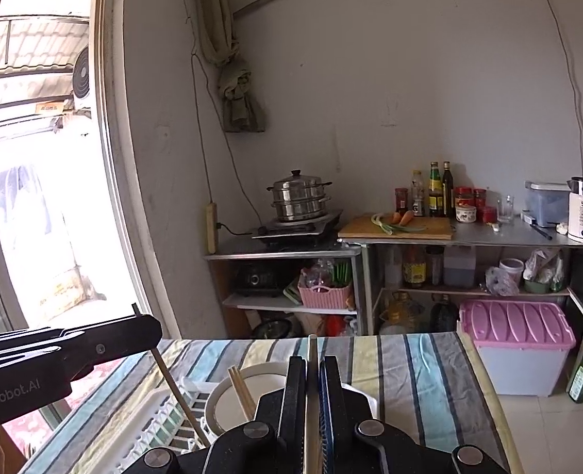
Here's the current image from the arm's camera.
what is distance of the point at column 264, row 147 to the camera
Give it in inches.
About 68.3 in

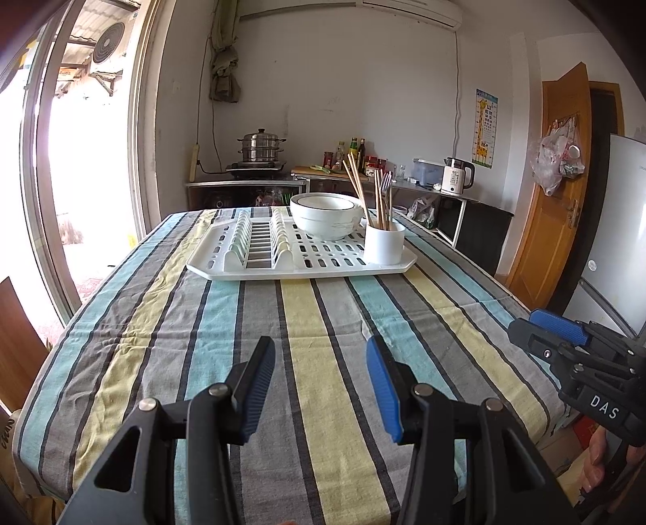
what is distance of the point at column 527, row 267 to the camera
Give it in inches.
About 59.6 in

